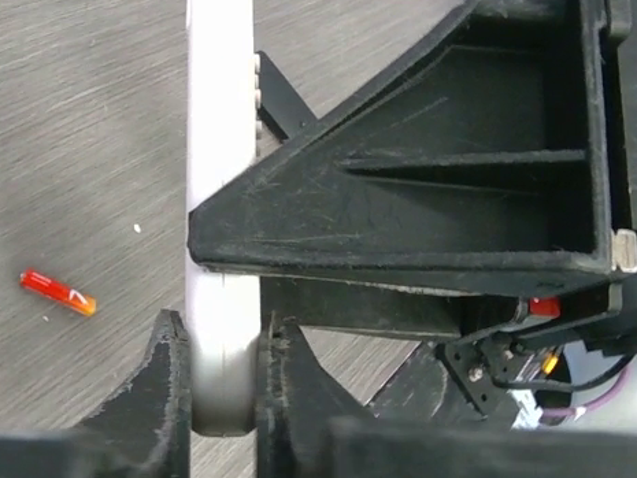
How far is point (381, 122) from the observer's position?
0.13 m

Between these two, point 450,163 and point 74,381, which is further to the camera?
point 74,381

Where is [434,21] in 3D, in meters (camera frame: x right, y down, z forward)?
(0.120, -0.230, 0.650)

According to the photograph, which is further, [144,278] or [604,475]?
[144,278]

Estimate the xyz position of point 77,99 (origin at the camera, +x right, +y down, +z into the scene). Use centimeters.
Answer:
(-15.4, -8.9, 36.4)

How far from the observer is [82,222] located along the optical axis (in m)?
0.34

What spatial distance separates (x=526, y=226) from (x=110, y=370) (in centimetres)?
26.2

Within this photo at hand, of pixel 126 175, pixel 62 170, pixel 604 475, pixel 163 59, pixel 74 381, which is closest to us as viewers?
pixel 604 475

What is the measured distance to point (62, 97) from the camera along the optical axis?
0.36 meters

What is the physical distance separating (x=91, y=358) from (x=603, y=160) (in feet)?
0.92

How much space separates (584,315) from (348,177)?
0.07 meters

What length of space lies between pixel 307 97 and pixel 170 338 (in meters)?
0.40

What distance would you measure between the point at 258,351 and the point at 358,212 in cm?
3.5

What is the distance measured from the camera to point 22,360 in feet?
0.97

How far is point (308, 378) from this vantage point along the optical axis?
3.94 inches

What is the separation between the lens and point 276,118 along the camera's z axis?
44.8 centimetres

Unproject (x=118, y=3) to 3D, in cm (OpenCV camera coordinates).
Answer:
(-14.2, -16.6, 40.7)

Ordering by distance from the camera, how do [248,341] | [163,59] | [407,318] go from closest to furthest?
1. [248,341]
2. [407,318]
3. [163,59]

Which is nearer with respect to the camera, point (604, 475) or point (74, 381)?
point (604, 475)

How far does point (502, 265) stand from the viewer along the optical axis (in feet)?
0.38

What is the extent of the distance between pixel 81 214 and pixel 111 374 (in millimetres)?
97

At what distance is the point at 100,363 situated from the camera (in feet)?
1.05

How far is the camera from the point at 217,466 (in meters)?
0.34
